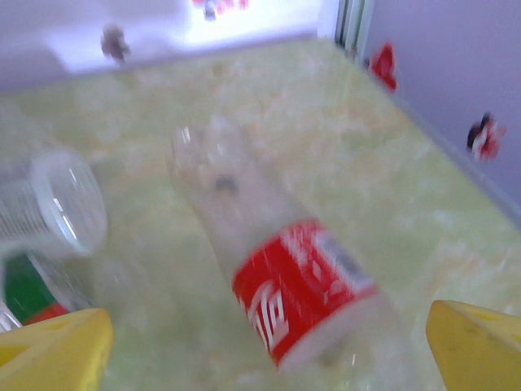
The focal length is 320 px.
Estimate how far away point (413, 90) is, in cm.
39.0
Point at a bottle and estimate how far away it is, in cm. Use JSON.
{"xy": [319, 314], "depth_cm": 13.1}
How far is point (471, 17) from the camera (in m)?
0.294
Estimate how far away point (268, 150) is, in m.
0.285
